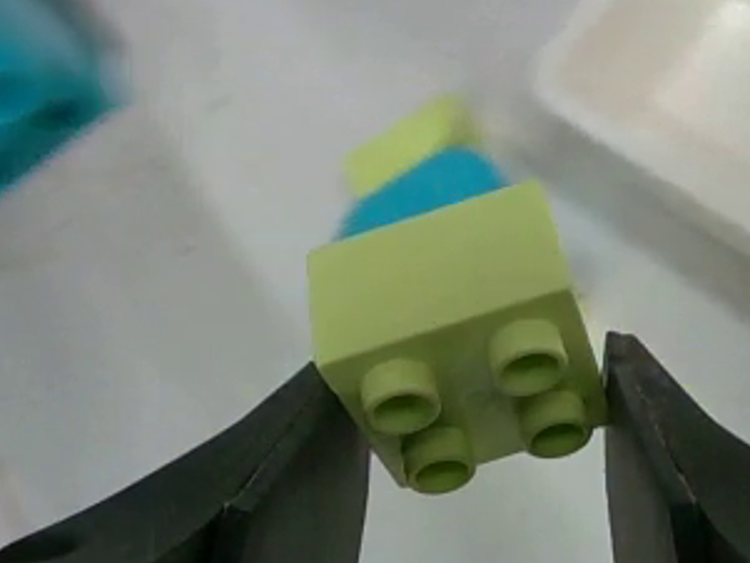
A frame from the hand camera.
- Compared with the pale yellow-green lego located at column 437, row 125, does the green brick located at column 454, row 350 need the focus ring turned more toward infinity?
A) yes B) no
- B
- If you rotated this photo by 180 degrees, would the pale yellow-green lego located at column 437, row 125 be the higher of the two, compared with the green brick located at column 454, row 350?
A) yes B) no
- B
- Consider two claims. First: the pale yellow-green lego located at column 437, row 125 is farther from the lens than the green brick located at column 454, row 350. Second: the green brick located at column 454, row 350 is farther from the lens than the pale yellow-green lego located at column 437, row 125. Which one is correct, the first claim or the second claim?
A) the first claim B) the second claim
- A
